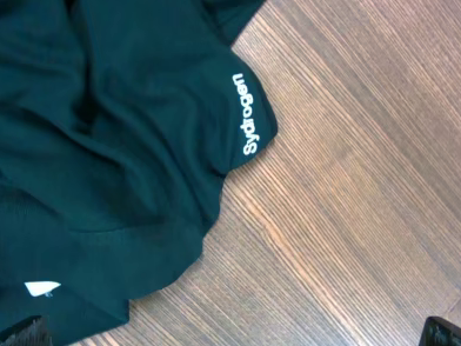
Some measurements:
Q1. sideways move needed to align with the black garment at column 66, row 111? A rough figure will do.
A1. Left 0.09 meters.

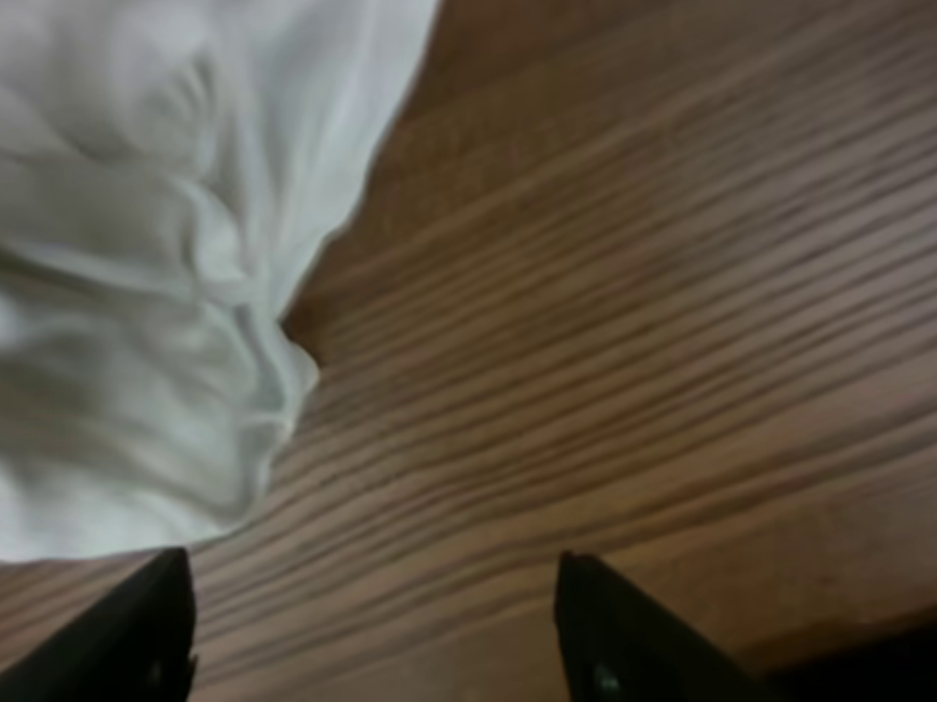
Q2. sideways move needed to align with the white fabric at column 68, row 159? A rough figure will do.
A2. Left 0.09 meters.

